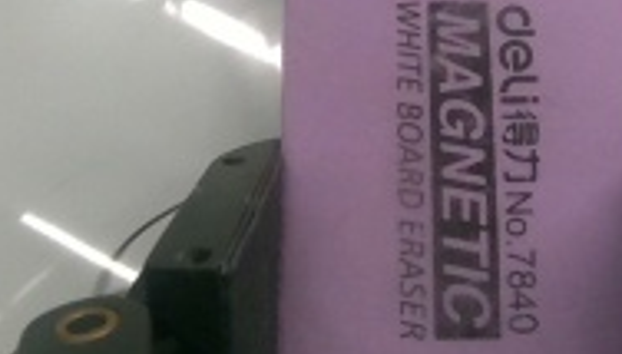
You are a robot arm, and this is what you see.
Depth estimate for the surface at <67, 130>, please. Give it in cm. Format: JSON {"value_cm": 13.8}
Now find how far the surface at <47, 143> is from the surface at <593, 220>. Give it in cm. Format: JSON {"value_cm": 9.8}
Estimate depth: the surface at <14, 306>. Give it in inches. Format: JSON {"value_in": 5.2}
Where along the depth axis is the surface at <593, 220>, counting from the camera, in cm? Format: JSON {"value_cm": 8.5}
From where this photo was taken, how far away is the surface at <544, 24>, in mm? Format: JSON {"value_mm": 89}
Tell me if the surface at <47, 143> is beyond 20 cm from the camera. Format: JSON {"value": false}
